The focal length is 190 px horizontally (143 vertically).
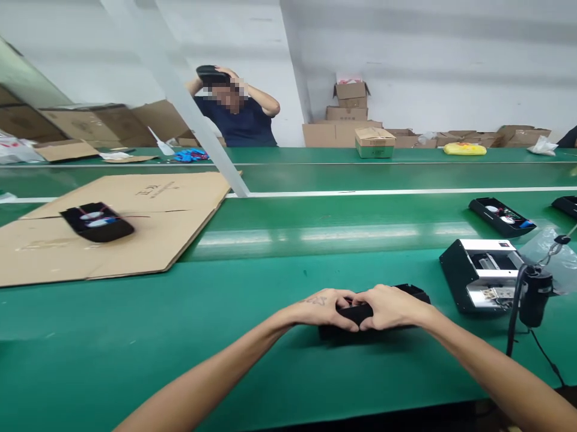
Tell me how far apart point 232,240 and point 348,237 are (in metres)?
0.386

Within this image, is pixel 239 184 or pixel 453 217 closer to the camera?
pixel 453 217

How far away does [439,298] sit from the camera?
36.8 cm

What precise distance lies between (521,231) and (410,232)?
1.266 feet

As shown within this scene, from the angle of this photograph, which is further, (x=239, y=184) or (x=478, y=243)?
(x=239, y=184)

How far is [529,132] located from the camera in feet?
5.835

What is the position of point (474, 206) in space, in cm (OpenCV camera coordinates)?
(70.1, -5.1, 53.9)

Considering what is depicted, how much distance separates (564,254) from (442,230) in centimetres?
32.7

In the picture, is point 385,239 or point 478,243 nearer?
point 478,243

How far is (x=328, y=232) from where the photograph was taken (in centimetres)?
66.0

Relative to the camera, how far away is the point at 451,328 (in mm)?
211

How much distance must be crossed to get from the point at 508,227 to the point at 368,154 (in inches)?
37.23

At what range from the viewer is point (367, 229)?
0.625m

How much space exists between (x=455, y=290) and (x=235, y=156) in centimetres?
184.3

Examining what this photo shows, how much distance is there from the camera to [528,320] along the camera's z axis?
22.2 centimetres

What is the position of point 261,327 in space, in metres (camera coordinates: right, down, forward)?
(-0.036, 0.229, 0.330)

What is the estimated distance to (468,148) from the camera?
3.151 feet

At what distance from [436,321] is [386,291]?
0.307 ft

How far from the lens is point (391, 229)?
594mm

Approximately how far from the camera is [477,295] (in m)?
0.287

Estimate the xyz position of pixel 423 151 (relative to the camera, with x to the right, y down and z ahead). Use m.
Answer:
(0.966, -0.656, 1.169)
